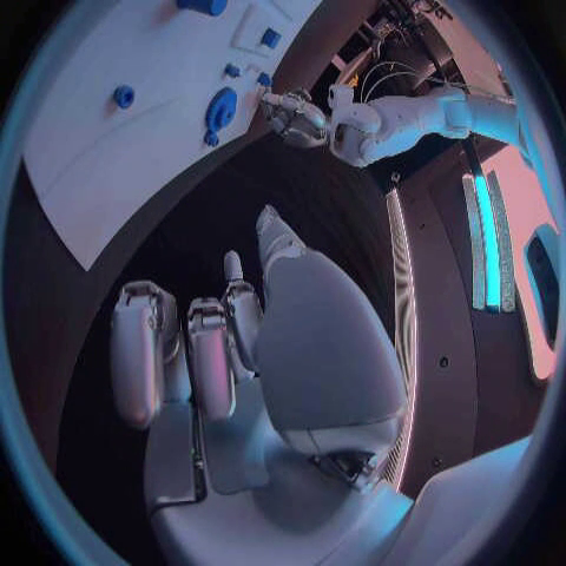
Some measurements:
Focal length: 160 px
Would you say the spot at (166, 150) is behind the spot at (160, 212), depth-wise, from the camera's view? no
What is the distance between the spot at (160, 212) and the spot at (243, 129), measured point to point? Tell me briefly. Looks like 23.5 centimetres.
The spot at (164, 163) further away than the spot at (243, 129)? no
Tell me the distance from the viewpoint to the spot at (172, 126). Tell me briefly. Maybe 12.8 centimetres.
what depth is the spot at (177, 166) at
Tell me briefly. Roughly 18.9 centimetres.
